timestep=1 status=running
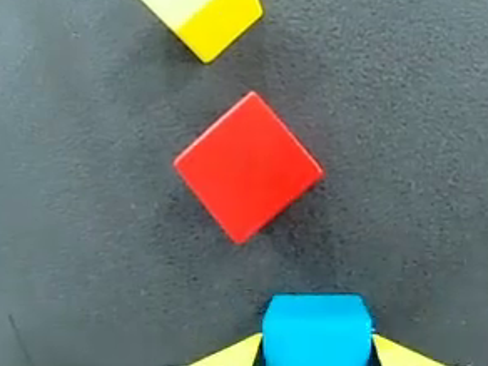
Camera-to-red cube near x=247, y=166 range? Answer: The camera is 92 mm from the red cube near x=247, y=166.
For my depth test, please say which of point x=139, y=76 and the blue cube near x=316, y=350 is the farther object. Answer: Point x=139, y=76 is further away.
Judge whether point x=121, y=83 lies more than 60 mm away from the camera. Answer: yes
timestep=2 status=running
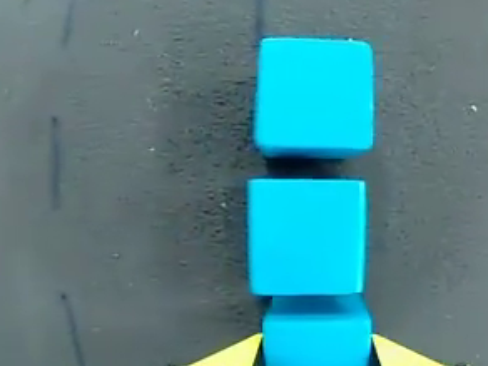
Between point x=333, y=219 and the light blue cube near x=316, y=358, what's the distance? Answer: That's roughly 41 mm.
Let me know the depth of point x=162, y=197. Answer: That's 123 mm.
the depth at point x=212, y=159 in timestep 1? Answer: I'd say 94 mm.
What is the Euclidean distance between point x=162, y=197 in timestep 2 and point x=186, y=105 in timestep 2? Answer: ~33 mm
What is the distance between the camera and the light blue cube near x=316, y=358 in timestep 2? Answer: 90 mm from the camera.
